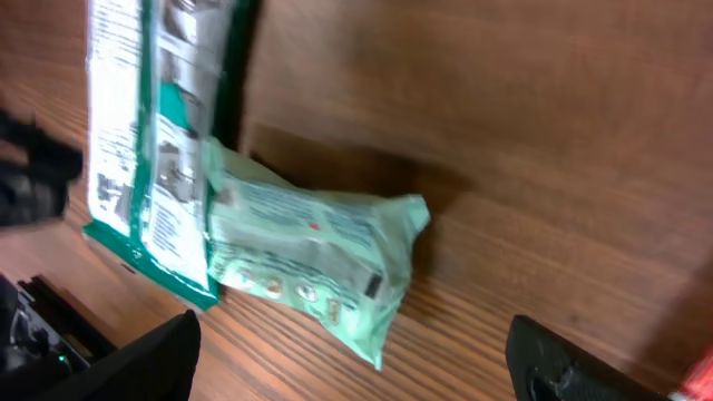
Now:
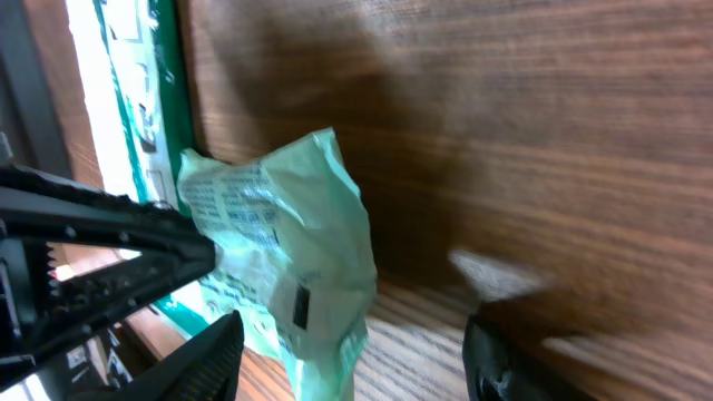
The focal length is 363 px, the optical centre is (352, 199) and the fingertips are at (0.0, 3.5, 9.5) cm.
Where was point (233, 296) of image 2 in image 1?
[275, 268]
